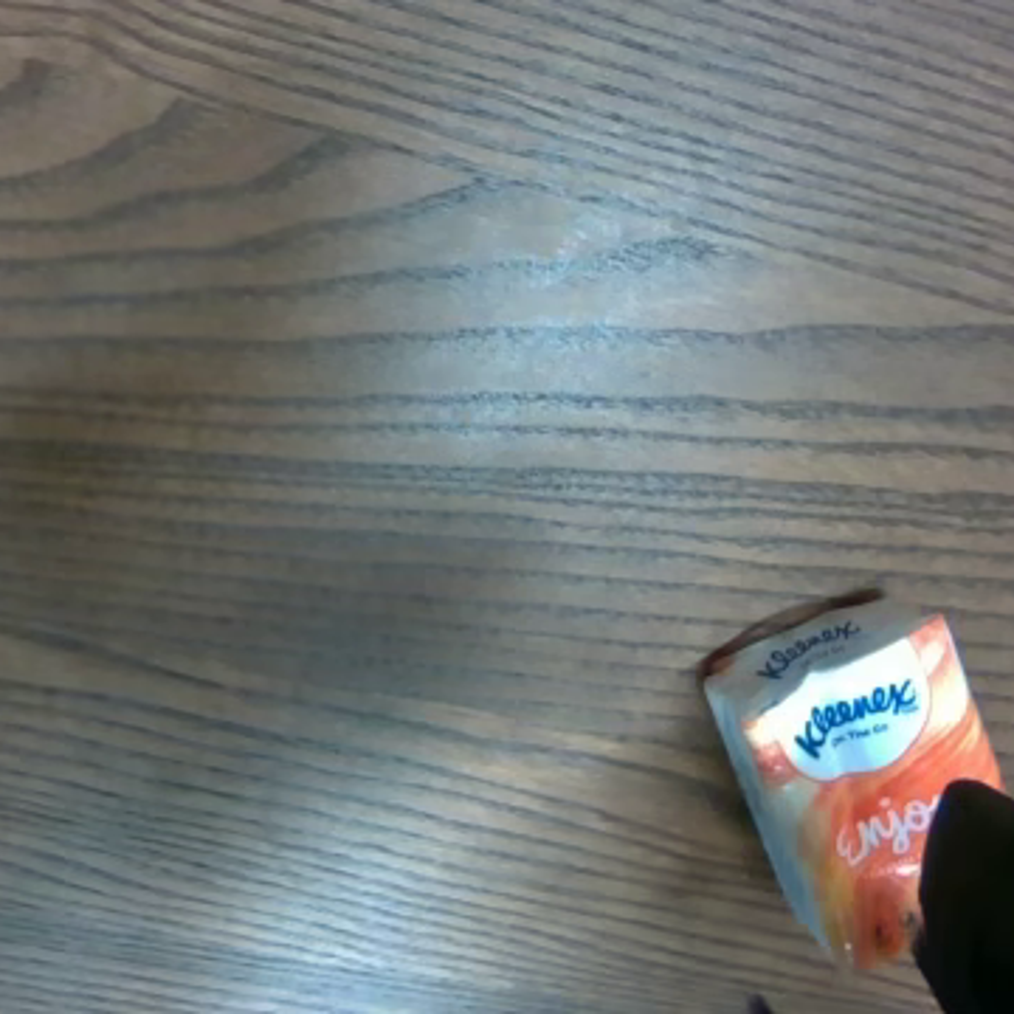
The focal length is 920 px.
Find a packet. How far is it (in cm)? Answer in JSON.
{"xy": [835, 688], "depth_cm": 20.0}
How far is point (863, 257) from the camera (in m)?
0.208
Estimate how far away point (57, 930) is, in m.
0.221
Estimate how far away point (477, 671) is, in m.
0.218
